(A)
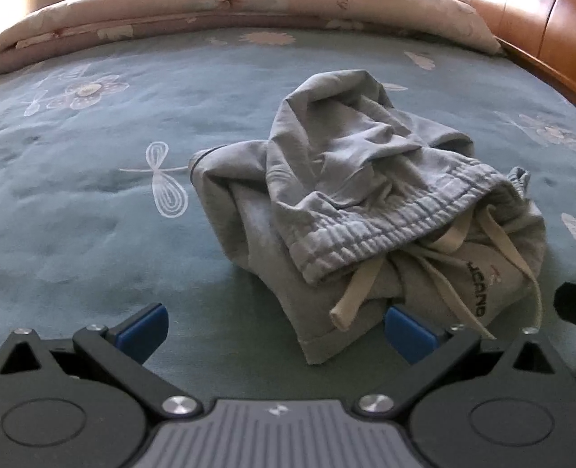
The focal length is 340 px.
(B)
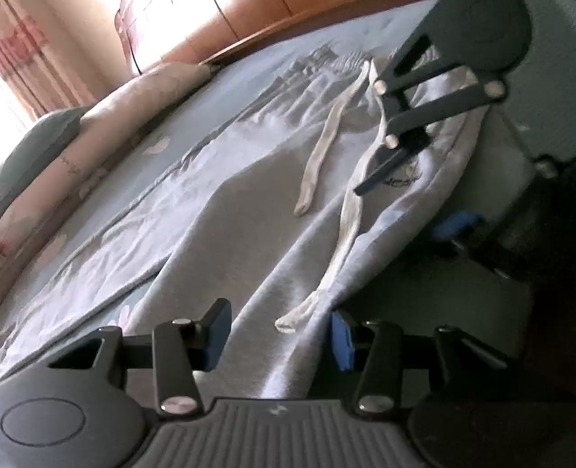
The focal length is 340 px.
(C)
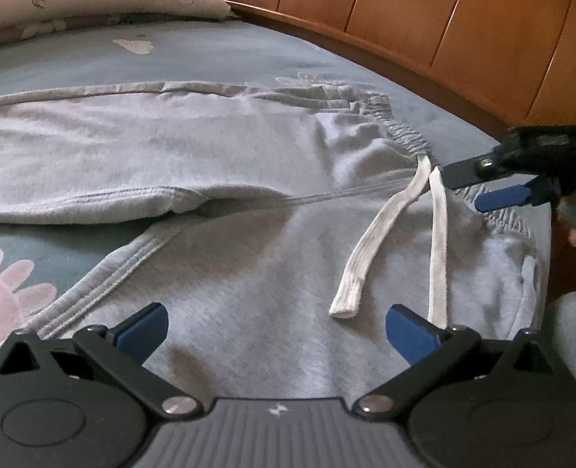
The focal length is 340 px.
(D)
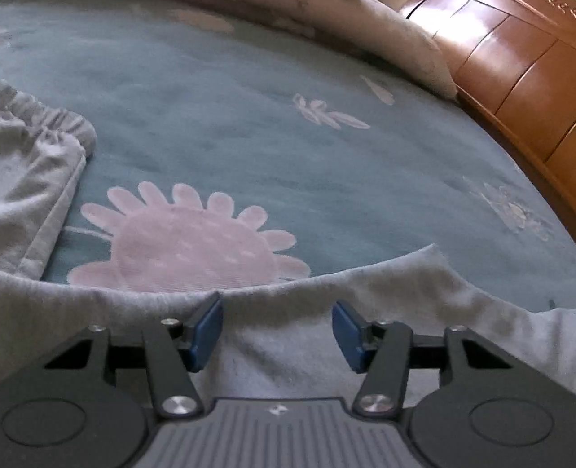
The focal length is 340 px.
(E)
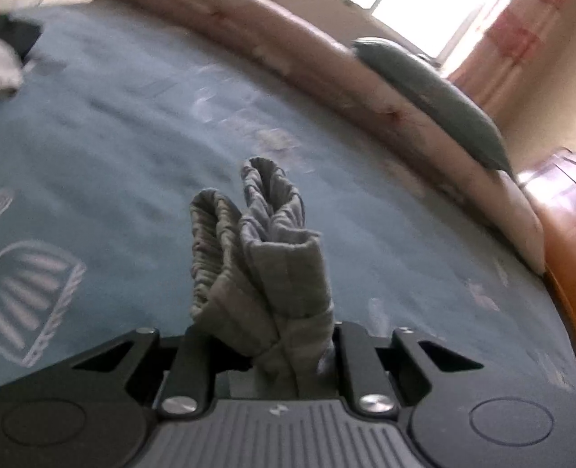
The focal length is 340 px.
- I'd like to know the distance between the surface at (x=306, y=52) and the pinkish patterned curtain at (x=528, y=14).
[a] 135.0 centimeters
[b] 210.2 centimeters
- [b]
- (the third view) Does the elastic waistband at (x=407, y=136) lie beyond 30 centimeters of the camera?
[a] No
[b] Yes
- [b]
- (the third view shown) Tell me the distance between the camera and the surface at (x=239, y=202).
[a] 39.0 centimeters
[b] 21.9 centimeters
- [b]
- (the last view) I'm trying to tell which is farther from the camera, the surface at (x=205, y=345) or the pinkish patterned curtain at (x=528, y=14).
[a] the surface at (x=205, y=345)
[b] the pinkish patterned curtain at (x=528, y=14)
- [b]
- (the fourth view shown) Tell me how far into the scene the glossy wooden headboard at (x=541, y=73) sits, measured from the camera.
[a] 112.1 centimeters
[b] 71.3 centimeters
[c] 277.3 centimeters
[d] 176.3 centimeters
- [b]
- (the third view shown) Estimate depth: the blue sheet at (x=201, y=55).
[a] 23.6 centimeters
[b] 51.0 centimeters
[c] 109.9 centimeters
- [b]
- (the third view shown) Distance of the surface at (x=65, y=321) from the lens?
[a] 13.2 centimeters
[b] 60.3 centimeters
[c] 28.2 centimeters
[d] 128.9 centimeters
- [a]
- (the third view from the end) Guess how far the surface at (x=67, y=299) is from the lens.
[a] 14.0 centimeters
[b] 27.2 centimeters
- [a]
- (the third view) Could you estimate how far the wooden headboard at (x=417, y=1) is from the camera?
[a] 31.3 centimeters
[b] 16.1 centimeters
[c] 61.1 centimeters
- [c]
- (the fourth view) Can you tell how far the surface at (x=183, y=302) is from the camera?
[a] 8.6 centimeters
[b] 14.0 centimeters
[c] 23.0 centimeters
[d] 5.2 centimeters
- [b]
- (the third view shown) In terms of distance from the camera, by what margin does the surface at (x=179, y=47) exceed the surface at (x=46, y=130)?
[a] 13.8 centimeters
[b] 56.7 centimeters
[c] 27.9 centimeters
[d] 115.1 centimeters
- [c]
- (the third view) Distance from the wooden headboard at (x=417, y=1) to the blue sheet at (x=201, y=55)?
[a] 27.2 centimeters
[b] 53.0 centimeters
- [b]
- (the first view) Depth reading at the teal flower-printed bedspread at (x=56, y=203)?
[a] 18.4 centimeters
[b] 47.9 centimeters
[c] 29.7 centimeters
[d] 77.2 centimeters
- [c]
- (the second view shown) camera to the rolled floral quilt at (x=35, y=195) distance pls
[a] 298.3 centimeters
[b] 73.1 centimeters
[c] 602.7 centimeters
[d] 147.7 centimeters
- [b]
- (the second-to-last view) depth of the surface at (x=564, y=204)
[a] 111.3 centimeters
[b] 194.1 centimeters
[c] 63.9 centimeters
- [c]
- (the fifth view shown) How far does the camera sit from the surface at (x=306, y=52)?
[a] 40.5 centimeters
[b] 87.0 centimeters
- [b]
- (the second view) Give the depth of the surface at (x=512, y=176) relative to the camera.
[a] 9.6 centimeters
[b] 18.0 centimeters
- [b]
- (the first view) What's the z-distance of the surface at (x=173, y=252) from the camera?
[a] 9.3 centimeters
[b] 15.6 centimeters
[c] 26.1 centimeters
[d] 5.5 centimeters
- [c]
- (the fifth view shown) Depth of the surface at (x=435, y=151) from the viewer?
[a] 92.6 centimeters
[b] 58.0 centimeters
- [a]
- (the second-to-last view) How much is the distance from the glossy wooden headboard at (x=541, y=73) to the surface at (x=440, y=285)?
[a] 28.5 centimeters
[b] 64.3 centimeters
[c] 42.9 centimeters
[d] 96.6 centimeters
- [d]
